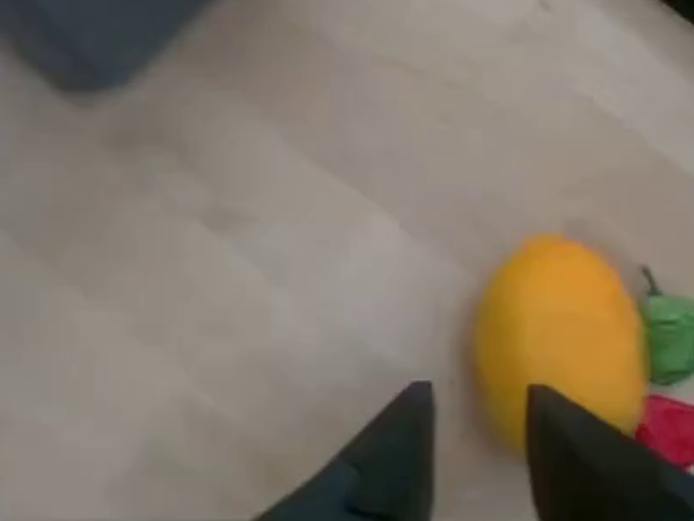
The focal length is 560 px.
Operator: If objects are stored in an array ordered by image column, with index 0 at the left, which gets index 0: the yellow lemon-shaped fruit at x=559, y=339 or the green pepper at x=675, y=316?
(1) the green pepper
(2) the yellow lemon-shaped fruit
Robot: 2
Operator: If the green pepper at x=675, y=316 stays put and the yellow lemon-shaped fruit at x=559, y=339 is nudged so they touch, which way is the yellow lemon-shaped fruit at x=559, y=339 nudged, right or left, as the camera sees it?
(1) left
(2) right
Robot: 2
